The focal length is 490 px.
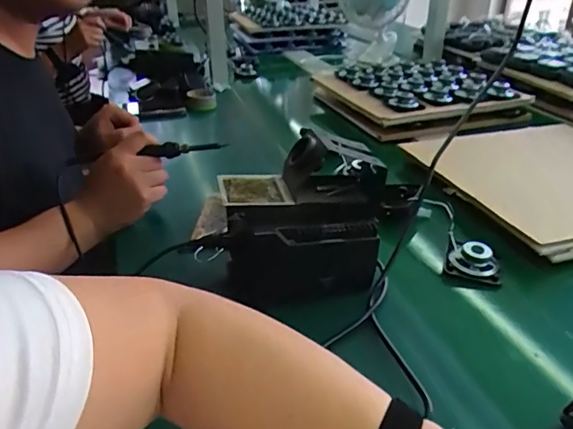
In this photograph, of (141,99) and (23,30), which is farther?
(141,99)

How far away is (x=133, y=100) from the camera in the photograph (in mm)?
1170

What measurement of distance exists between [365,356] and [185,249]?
245 mm

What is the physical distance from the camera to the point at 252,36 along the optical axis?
5.127ft

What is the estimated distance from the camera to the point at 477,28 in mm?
1398

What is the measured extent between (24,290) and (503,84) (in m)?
1.01

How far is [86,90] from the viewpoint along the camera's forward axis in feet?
5.71

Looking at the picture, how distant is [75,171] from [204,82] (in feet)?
1.93

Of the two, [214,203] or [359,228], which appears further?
[214,203]

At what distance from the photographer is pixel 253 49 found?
1609 millimetres

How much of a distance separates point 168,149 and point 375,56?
0.96m

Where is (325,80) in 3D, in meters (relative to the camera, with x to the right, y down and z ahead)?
(0.088, -0.303, 1.107)

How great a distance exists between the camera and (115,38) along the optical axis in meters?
1.79

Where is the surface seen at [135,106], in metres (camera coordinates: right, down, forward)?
(-0.361, -0.258, 1.168)

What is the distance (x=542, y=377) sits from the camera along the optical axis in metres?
0.45

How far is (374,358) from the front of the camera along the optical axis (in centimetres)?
44.8

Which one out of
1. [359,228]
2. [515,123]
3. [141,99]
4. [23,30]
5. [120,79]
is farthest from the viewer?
[120,79]

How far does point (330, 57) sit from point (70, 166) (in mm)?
1145

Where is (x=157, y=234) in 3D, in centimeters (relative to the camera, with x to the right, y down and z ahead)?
(-20.8, 3.3, 79.3)

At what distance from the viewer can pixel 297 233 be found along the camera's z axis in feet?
1.57

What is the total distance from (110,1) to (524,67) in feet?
7.02

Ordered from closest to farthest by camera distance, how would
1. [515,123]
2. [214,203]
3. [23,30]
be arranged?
[214,203], [23,30], [515,123]
